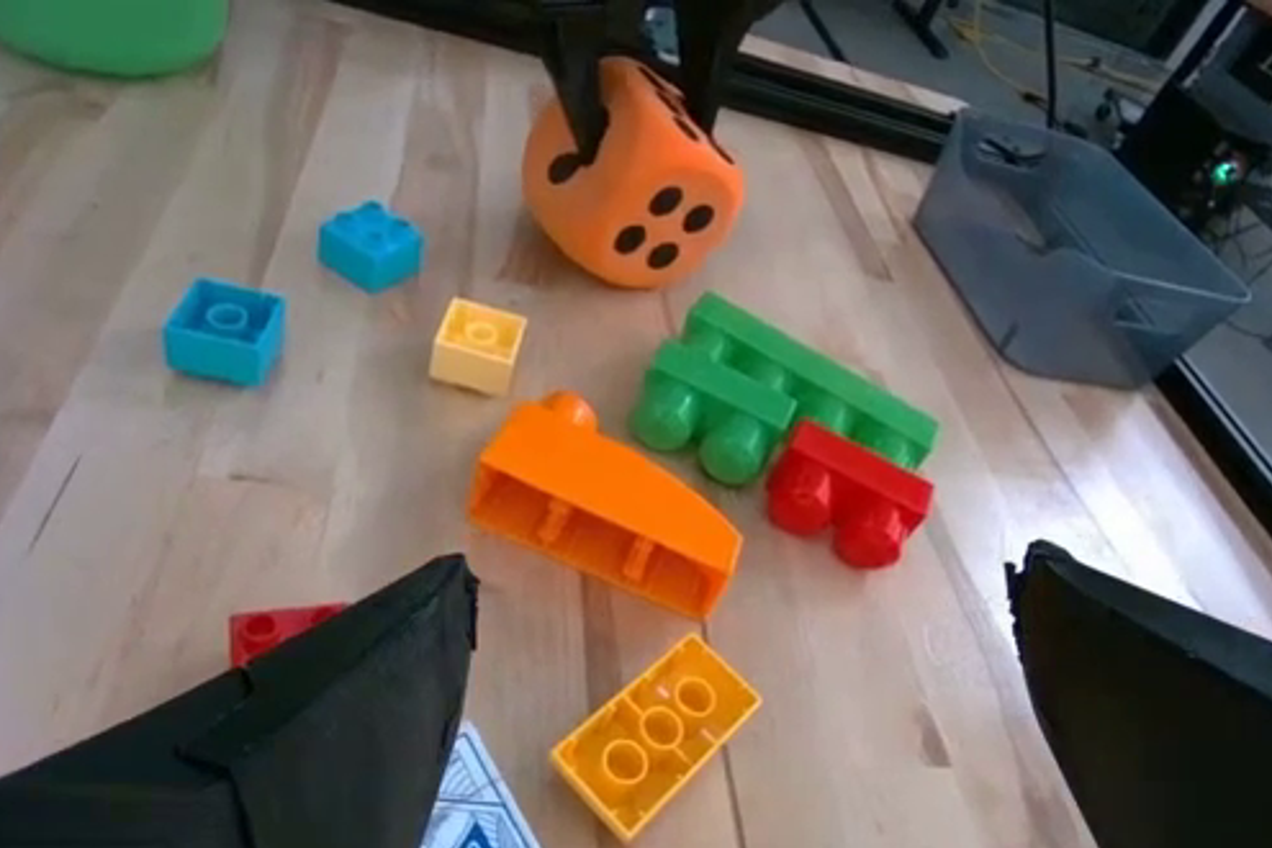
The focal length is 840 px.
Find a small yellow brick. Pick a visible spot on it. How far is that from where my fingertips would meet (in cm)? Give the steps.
Where the fingertips would meet: pixel (762, 597), depth ≈ 10.9 cm
Small yellow brick: pixel (484, 332), depth ≈ 34.4 cm
Forward = object depth − fingertip depth = 34.4 − 10.9 = 23.5 cm
Right of the fingertips ≈ -9.1 cm
Down from the fingertips ≈ -6.9 cm
Total distance = √(forward² + right² + down²) = √(23.5² + (-9.1)² + (-6.9)²) = 26.1 cm
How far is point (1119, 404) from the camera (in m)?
0.524
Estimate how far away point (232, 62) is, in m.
0.466
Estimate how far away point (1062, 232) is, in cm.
63.8
